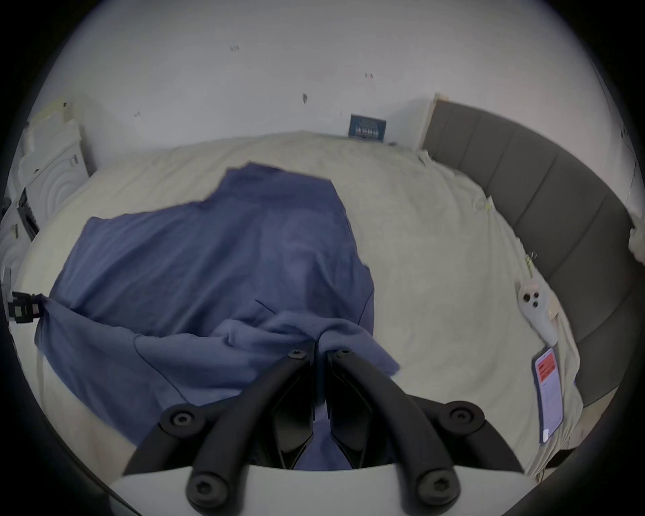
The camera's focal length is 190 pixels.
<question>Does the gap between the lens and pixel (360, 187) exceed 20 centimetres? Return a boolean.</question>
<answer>True</answer>
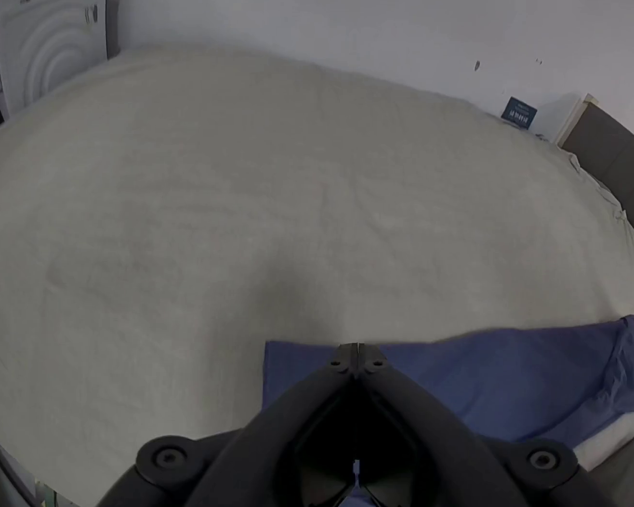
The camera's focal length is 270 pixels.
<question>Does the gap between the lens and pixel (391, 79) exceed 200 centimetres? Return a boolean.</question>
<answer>False</answer>
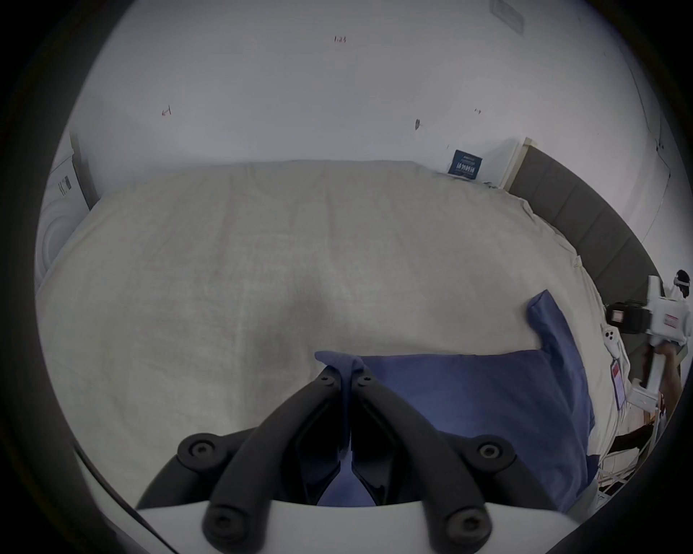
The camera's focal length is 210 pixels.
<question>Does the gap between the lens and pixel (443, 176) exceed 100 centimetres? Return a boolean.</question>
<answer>False</answer>
